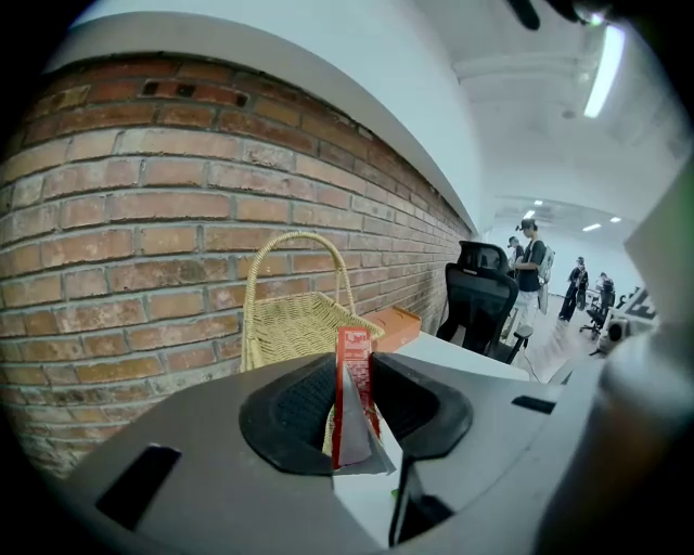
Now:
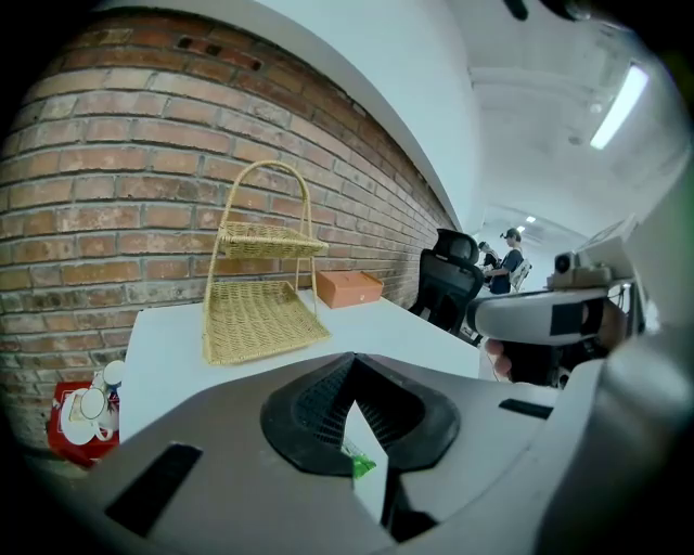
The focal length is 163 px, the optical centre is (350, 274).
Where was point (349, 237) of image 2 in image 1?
[377, 275]
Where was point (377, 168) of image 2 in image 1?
[393, 194]
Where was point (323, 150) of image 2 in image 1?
[337, 188]
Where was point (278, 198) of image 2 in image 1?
[298, 256]
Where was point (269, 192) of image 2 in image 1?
[287, 251]
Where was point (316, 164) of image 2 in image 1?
[332, 206]
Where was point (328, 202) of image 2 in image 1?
[351, 245]
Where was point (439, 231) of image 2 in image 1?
[462, 243]
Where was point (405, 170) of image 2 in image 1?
[418, 188]
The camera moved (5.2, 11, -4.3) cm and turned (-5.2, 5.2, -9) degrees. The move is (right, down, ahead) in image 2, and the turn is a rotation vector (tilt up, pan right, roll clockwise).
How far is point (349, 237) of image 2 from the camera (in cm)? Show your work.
Same point in image 1: (377, 275)
Lens distortion: small
Corrected for the turn = (377, 275) rotated by (5.2, -5.2, 9) degrees = (363, 263)
Disparity in y = 263 - 237 = 26 px
Pixels from centre = 263 - 274 = -11 px
Depth = (focal length * move down - pixels from centre * move ahead) / disparity = (163 * 11 - (-11) * (-4.3)) / 26 = (1793 - 47.3) / 26 = 1745.7 / 26 = 67.1 cm
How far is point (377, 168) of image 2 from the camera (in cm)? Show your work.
Same point in image 1: (393, 194)
Lens distortion: too large to triangulate
Depth by eye ≈ 62.0 cm
